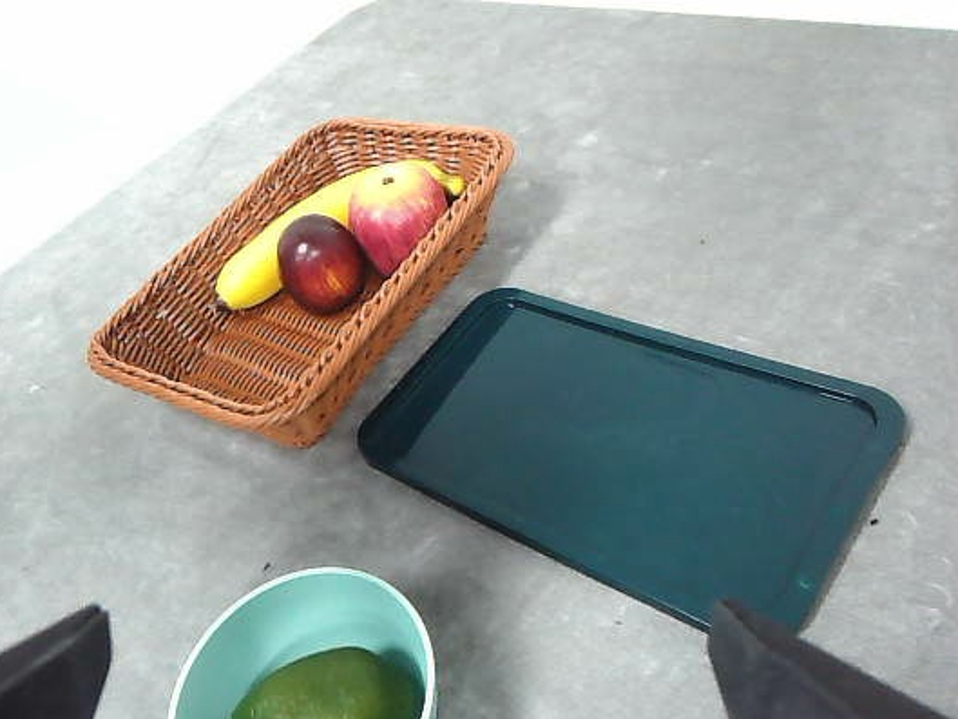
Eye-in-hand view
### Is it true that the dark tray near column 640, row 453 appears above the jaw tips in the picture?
yep

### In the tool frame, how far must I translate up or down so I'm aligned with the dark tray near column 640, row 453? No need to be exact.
down 10 cm

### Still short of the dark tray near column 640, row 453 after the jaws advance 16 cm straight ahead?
yep

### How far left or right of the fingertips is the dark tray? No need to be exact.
right 12 cm

